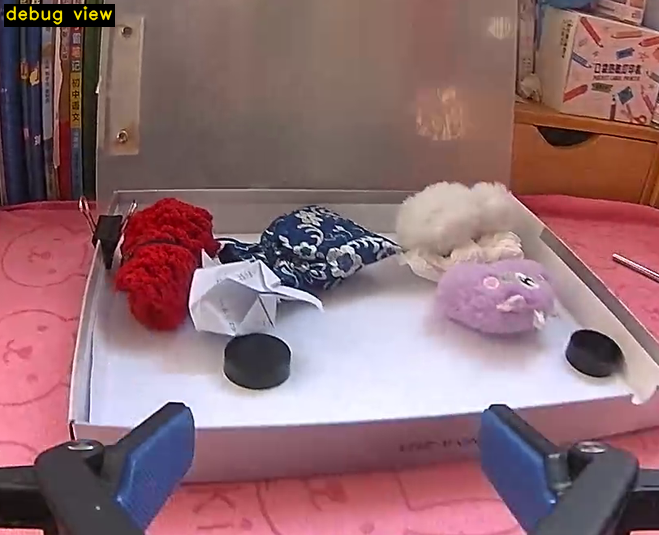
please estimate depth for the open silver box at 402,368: 31.2 cm
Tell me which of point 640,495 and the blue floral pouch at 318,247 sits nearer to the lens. Point 640,495
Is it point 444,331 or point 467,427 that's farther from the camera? Point 444,331
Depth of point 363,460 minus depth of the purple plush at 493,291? -8.6 cm
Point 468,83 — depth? 44.3 cm
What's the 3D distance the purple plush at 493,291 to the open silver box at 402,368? 6.8 cm
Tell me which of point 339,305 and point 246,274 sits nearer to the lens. Point 246,274
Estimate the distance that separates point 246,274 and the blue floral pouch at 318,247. 6.5 cm
